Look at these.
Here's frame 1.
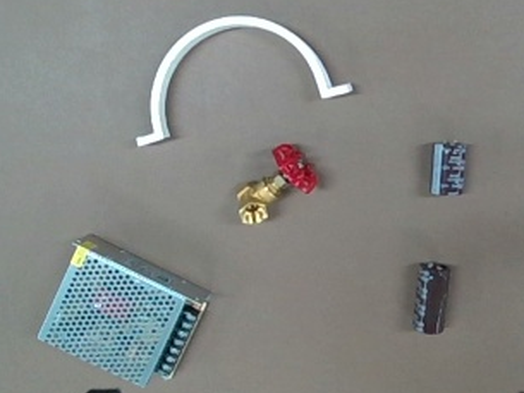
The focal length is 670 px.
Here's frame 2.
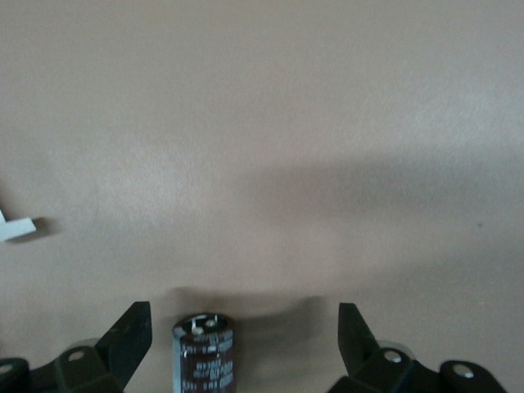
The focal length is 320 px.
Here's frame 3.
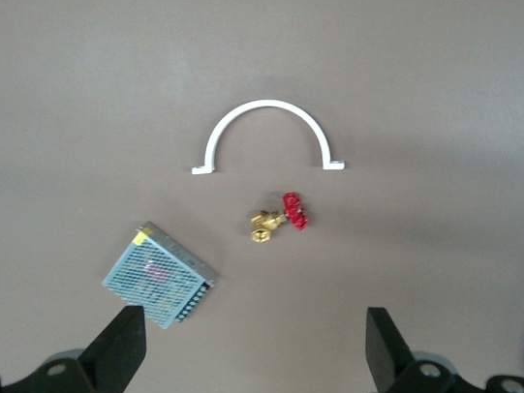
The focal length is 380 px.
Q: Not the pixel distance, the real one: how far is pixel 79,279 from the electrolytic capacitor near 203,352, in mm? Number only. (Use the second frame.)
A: 83
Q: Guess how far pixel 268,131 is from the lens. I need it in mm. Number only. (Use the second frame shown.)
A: 159
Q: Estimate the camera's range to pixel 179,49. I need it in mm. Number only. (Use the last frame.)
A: 492
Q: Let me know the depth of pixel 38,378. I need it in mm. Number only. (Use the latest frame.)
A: 105
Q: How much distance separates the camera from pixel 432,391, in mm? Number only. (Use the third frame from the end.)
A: 641
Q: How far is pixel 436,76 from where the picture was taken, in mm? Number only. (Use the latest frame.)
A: 465
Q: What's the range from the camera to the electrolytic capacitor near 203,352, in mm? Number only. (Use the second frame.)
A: 136
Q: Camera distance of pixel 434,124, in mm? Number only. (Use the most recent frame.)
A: 478
